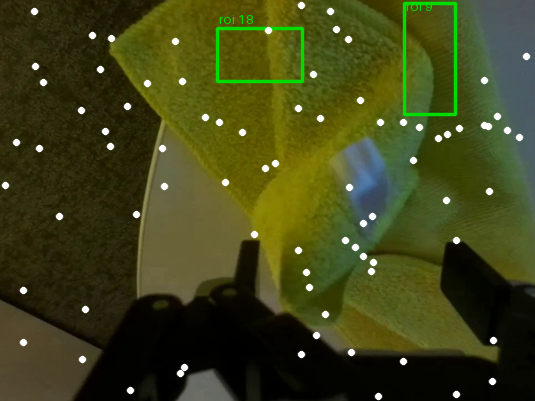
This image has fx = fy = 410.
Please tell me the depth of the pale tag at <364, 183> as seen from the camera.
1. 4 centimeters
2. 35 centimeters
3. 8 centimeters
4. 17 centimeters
4
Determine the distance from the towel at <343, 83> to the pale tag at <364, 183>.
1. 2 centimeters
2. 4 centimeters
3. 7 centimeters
2
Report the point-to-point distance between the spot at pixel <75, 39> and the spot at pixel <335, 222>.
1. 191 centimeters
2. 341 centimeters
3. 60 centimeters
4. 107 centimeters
4
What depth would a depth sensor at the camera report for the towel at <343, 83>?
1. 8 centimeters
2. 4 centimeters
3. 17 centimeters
3
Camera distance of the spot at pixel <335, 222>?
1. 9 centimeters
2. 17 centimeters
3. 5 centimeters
2
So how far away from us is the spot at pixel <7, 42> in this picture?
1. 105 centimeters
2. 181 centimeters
1
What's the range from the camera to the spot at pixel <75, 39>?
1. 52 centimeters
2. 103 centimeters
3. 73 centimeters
2
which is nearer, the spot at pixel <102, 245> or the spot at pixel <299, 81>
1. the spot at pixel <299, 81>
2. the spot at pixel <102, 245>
1
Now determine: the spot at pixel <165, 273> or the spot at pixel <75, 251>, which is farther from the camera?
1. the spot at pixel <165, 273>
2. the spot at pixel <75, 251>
2
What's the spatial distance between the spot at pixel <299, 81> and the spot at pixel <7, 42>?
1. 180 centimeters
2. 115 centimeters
2
